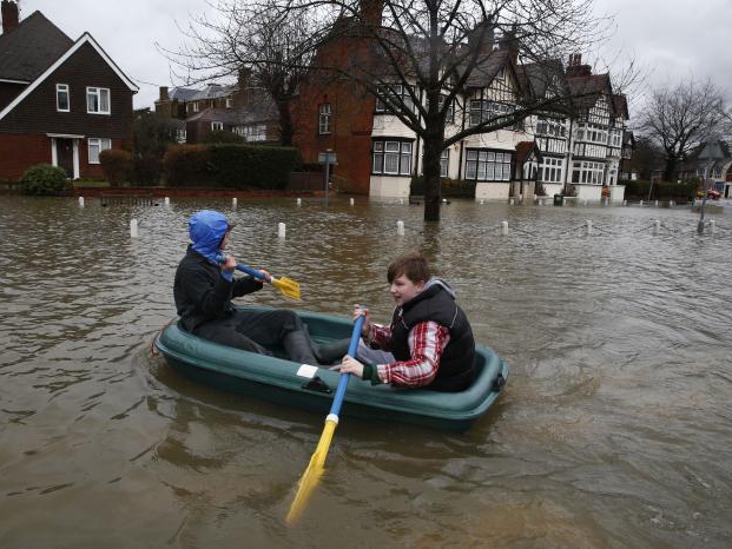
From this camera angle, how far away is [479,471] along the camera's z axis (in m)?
3.97

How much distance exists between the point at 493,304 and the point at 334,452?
5099 mm

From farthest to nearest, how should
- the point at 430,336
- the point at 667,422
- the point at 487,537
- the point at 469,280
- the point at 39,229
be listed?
the point at 39,229, the point at 469,280, the point at 667,422, the point at 430,336, the point at 487,537

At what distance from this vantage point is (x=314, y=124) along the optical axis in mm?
40083

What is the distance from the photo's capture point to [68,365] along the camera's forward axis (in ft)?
18.1

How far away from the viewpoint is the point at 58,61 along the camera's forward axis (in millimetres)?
30171

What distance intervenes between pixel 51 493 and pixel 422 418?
2396mm

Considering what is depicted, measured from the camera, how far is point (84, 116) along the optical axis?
31751mm

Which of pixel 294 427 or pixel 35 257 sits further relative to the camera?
pixel 35 257

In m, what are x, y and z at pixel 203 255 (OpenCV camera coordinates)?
(-1.40, -0.17, 5.05)

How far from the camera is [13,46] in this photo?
32.0 m

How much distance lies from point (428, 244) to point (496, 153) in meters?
28.6

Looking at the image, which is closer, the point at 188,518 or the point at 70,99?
the point at 188,518

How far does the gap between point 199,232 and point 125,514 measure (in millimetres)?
2400

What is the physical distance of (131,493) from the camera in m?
3.57

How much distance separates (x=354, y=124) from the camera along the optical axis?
122 ft

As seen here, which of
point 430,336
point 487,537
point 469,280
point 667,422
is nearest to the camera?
point 487,537

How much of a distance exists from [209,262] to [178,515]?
2280 millimetres

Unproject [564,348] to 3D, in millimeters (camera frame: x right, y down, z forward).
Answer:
(2273, 845, 6726)

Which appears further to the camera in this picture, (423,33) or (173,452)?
(423,33)

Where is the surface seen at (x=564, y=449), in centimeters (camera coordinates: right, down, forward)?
(146, 129, 432)

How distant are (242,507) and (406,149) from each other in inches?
1351

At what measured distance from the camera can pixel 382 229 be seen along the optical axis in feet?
59.5
